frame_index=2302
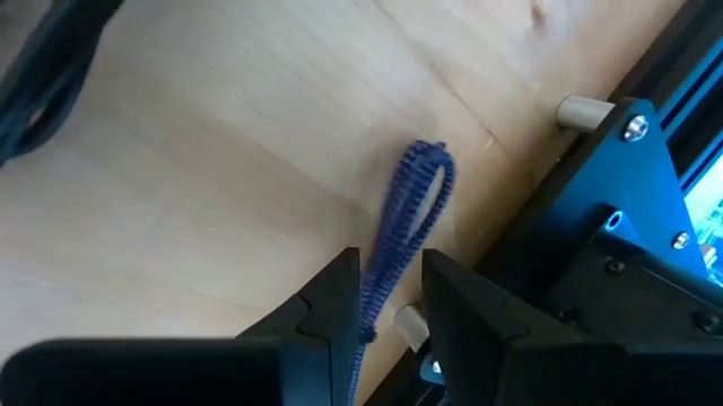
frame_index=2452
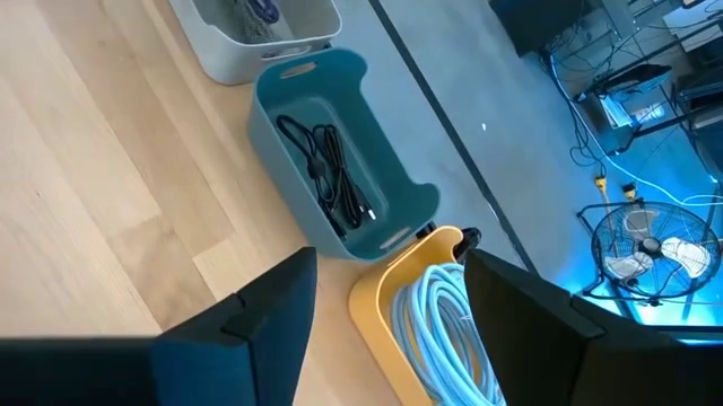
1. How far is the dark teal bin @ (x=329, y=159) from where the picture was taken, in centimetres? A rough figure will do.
42 cm
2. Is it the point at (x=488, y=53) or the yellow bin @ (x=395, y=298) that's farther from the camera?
The point at (x=488, y=53)
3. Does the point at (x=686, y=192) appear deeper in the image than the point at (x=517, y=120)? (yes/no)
Yes
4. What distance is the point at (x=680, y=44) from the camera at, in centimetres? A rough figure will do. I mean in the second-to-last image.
14 cm
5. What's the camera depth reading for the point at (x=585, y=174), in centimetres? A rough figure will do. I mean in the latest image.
253 cm
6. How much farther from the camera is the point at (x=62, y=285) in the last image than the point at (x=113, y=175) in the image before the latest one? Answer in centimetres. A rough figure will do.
19 cm
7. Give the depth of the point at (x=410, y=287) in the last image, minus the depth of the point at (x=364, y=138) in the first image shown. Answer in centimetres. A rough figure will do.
24 cm
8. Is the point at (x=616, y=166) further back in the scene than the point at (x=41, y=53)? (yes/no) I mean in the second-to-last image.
Yes
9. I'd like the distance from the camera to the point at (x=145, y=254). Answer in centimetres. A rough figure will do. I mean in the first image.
9 cm
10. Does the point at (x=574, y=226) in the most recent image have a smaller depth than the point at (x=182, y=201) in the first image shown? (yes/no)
No
